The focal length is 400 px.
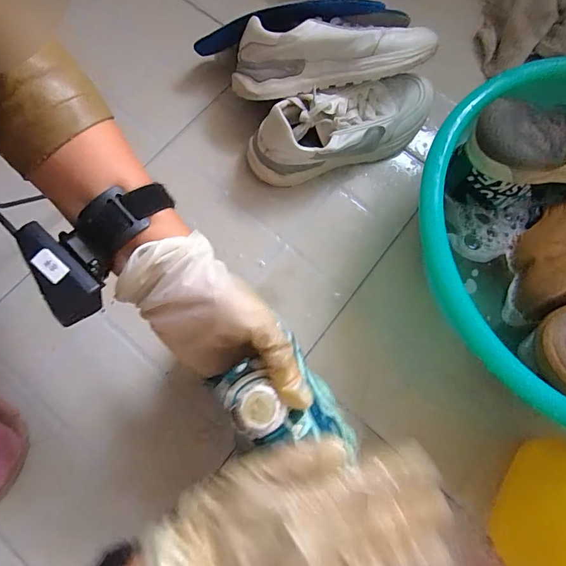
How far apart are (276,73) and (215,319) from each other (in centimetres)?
32.3

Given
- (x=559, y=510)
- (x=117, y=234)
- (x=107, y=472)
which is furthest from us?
(x=107, y=472)

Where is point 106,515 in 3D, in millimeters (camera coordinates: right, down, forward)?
(-168, 215, 402)

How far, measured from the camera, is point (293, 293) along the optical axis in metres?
0.466

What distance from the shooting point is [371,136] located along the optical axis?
453 mm

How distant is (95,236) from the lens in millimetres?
252

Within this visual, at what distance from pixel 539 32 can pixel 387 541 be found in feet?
2.030

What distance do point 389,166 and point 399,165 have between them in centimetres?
1.3

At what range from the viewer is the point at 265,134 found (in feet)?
1.441

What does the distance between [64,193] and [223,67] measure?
1.190 ft

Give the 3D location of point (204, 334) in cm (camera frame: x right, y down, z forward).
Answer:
(-5.5, 3.3, 27.9)

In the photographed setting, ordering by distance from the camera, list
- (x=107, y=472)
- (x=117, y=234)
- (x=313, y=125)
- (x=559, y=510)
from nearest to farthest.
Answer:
(x=117, y=234) → (x=559, y=510) → (x=107, y=472) → (x=313, y=125)

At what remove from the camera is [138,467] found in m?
0.420

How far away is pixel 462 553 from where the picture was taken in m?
0.430

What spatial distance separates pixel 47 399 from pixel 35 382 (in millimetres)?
23

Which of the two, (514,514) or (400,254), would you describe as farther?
(400,254)

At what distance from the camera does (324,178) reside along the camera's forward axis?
1.632ft

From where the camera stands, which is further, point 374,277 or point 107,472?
point 374,277

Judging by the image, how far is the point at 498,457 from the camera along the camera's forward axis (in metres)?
0.440

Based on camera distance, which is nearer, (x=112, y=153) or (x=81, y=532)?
(x=112, y=153)

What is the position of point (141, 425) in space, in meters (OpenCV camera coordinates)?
(-0.148, 0.144, 0.433)

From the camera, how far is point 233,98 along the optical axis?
509mm

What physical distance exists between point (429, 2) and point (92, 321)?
665mm
